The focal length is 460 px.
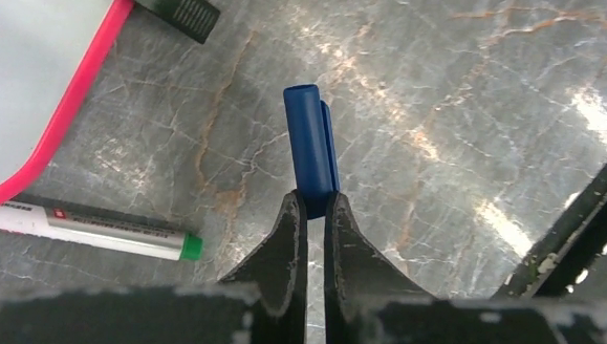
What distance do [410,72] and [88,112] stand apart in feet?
0.415

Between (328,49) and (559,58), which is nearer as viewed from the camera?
(328,49)

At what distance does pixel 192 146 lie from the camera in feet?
0.577

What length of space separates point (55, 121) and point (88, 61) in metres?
0.021

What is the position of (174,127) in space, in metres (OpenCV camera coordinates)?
(-0.048, -0.017, 0.173)

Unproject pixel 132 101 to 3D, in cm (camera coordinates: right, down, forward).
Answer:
(-6.2, -2.6, 16.7)

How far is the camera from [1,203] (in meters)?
0.157

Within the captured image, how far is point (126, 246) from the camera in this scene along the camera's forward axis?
0.556ft

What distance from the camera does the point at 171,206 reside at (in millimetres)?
180

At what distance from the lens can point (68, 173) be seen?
16.8cm

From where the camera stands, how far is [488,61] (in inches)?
7.78

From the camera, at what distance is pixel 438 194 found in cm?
20.7

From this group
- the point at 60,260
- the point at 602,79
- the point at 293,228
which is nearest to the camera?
the point at 293,228

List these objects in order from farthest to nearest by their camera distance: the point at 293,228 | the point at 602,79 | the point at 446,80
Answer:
the point at 602,79, the point at 446,80, the point at 293,228

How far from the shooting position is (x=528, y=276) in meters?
0.254

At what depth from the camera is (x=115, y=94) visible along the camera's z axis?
165 millimetres

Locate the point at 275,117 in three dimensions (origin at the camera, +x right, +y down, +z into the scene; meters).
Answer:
(-0.011, -0.022, 0.181)

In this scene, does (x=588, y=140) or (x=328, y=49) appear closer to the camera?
(x=328, y=49)

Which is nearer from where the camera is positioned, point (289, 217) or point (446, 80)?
point (289, 217)

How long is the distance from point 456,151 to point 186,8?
0.430ft

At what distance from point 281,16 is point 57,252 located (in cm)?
12.2

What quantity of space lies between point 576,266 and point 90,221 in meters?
0.242

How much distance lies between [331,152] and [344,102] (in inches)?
1.92
